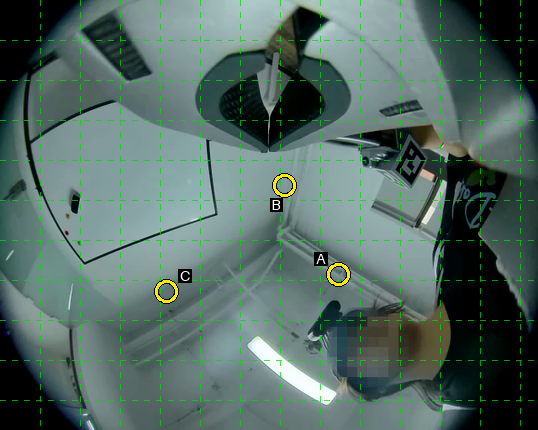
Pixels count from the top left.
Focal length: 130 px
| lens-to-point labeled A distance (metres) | 1.57 |
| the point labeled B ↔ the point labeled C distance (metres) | 2.37 |
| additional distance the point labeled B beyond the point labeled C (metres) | 0.78 |
